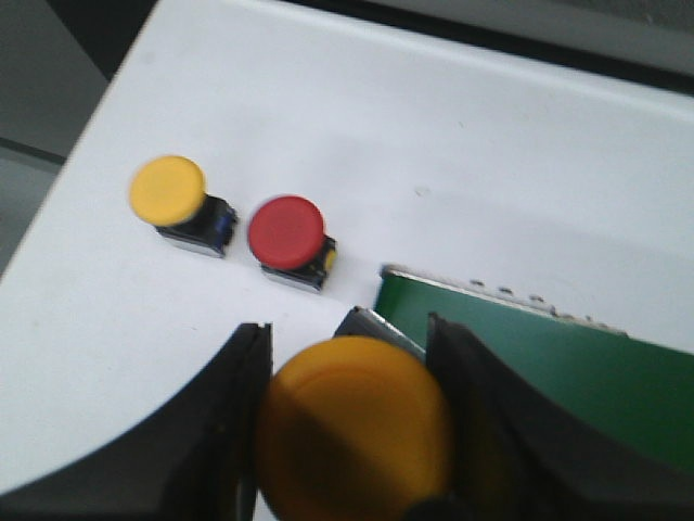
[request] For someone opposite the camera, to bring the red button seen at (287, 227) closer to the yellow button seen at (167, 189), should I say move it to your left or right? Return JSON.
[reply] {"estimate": "right"}
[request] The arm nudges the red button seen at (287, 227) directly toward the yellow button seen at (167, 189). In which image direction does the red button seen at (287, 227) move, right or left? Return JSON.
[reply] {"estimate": "left"}
